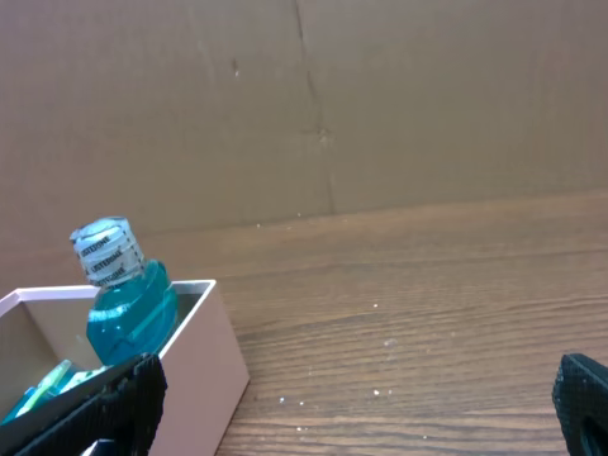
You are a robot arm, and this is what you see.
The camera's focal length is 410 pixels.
gripper to the teal mouthwash bottle: go left or go right?
(1) left
(2) right
1
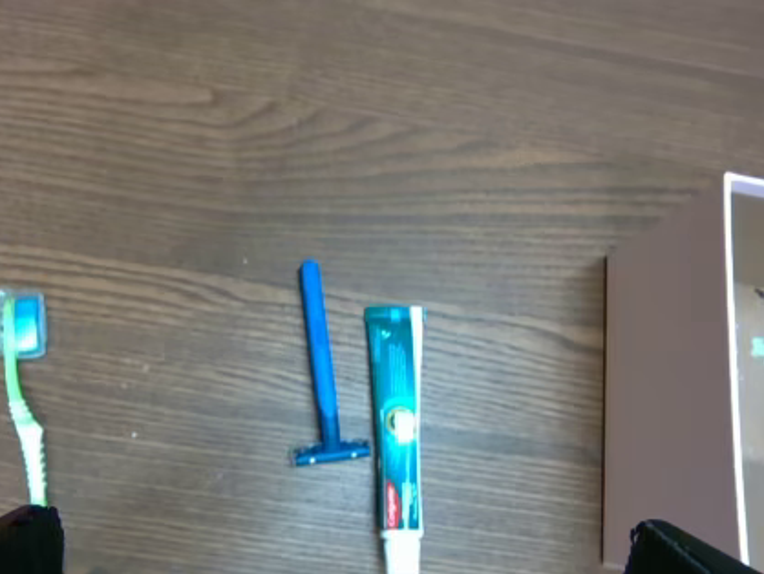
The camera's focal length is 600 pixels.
gripper to the toothpaste tube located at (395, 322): go left or go right?
(1) right
(2) left
1
